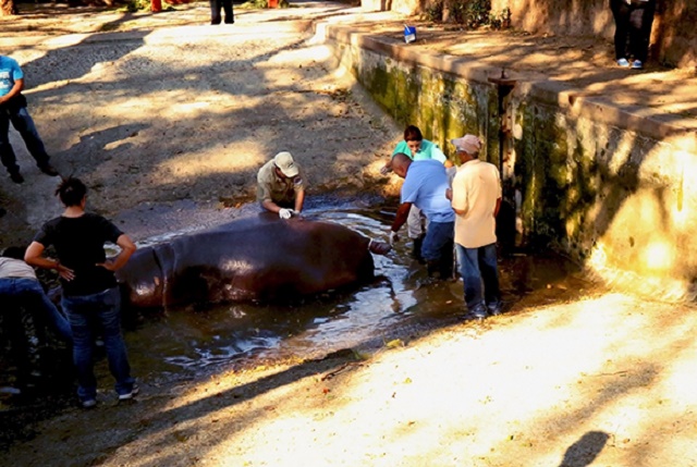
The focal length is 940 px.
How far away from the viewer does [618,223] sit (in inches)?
339

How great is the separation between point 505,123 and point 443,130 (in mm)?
2096

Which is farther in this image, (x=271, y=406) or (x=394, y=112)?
(x=394, y=112)

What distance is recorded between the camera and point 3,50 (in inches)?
651

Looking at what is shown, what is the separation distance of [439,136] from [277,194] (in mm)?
3750

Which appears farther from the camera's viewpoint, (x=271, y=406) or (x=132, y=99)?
(x=132, y=99)

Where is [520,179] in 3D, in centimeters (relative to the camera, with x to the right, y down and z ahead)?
(190, -60, 1038)

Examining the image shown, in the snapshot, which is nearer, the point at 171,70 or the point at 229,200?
the point at 229,200

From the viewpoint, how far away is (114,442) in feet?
19.1

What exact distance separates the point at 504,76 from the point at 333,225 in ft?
9.38

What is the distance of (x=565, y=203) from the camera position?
9547mm

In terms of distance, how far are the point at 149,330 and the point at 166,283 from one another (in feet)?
1.80

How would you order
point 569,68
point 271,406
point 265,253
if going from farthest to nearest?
point 569,68 → point 265,253 → point 271,406

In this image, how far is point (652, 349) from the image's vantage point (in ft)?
20.5

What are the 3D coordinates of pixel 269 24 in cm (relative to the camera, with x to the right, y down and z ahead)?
(-160, -424, 1897)

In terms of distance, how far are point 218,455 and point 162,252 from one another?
4.00 m

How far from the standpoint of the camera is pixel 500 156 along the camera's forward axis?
35.0 feet

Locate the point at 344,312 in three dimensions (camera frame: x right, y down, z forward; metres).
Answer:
(-0.04, 0.74, 8.66)

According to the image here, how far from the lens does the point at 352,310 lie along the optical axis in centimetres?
871

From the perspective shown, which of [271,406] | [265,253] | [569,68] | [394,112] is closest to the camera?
[271,406]

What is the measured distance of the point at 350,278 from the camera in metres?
9.21

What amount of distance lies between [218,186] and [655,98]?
19.7ft

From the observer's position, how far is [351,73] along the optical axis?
16156mm
